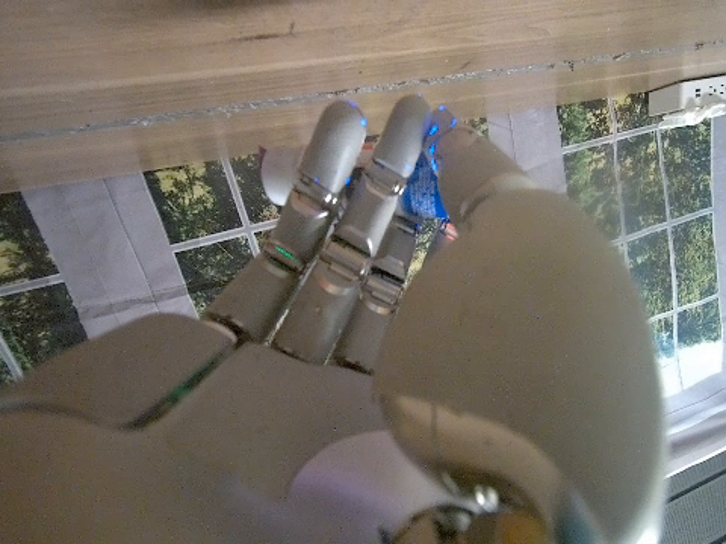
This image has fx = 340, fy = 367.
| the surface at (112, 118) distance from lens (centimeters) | 29.1 |
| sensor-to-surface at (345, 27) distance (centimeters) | 19.7 |
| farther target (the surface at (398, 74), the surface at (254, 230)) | surface at (254, 230) |
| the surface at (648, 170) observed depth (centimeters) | 63.9 |
